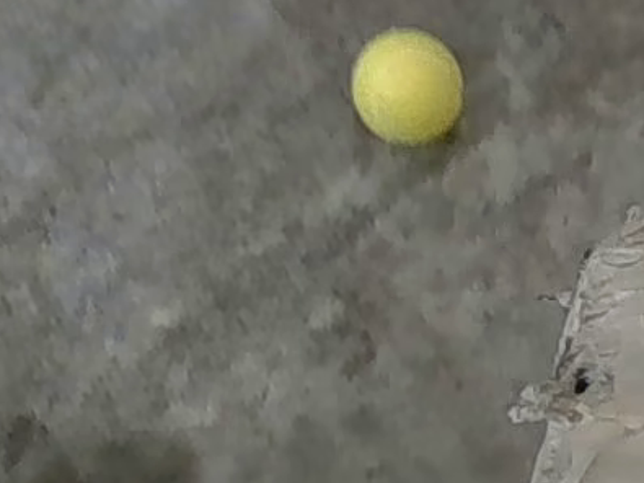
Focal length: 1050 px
From the viewpoint of this photo, pixel <535, 103> is twenty-six inches away.
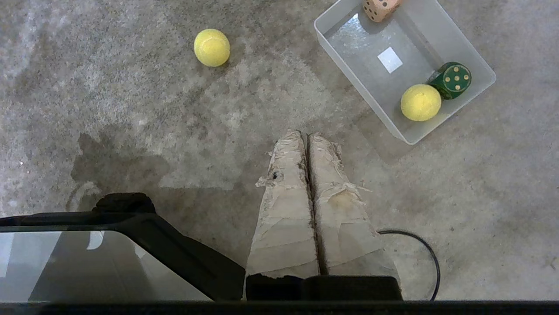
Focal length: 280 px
From the viewpoint of this photo, pixel <139, 257> is thirteen inches away.
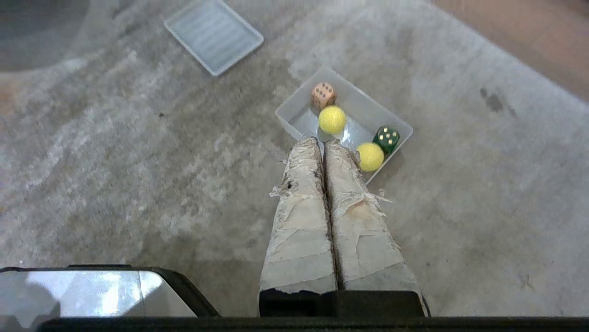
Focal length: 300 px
From the viewpoint of this photo, pixel <175, 53> is thirty-four inches away.
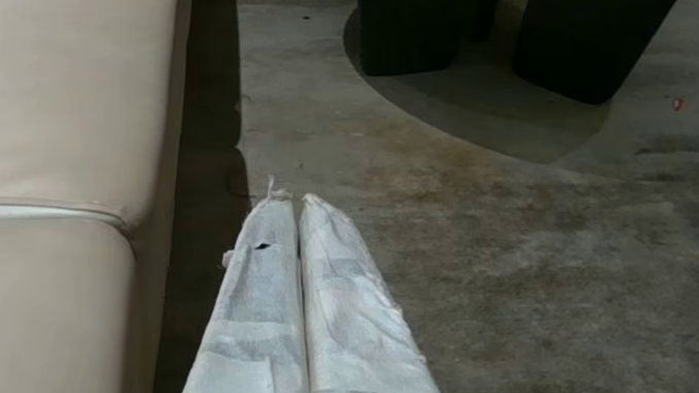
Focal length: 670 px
From the viewpoint of this photo, pixel <671, 163> is fifty-nine inches away.
